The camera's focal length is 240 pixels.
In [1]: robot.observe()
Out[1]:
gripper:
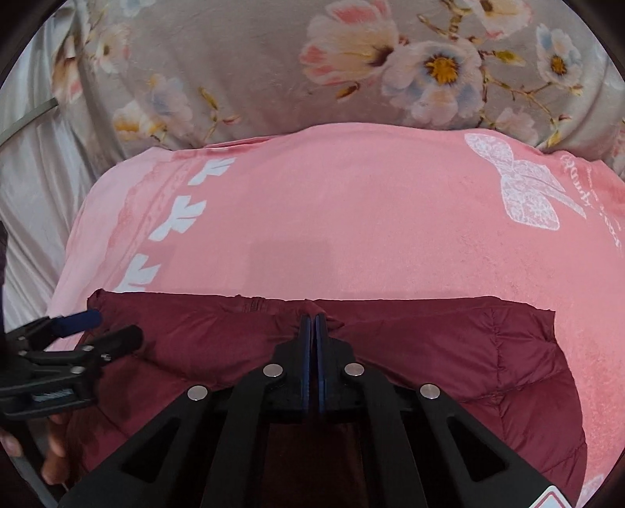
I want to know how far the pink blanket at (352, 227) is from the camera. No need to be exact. 0.28 m
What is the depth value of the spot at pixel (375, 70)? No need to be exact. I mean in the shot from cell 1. 0.32 m
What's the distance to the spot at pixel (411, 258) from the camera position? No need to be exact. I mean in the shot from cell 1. 0.23 m
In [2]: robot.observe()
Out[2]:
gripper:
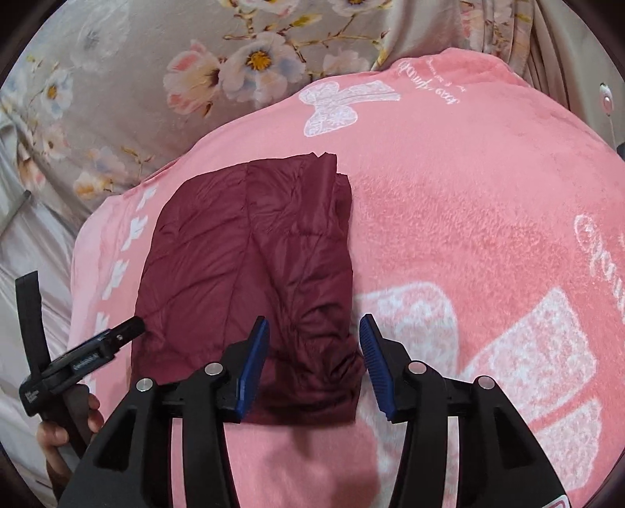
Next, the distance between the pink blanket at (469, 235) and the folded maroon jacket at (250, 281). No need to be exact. 0.20 m
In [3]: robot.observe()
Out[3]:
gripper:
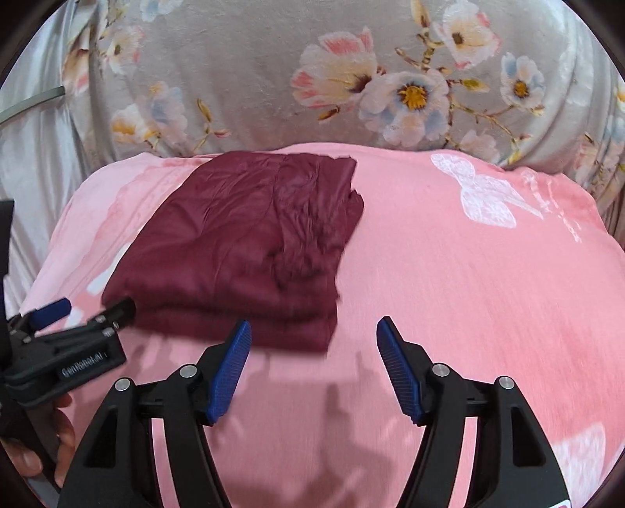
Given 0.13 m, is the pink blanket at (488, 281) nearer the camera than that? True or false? false
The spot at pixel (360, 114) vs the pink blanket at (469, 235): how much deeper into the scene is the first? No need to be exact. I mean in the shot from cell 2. 0.19 m
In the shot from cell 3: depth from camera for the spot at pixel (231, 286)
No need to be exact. 0.15 m
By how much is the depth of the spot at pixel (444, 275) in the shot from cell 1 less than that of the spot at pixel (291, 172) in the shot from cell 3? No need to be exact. 0.05 m
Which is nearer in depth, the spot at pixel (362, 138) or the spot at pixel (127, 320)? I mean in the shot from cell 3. the spot at pixel (127, 320)
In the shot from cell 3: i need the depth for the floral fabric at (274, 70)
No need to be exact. 0.37 m
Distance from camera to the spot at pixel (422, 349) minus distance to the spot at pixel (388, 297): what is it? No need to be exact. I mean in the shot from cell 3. -0.13 m
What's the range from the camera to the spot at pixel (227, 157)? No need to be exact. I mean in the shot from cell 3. 0.31 m
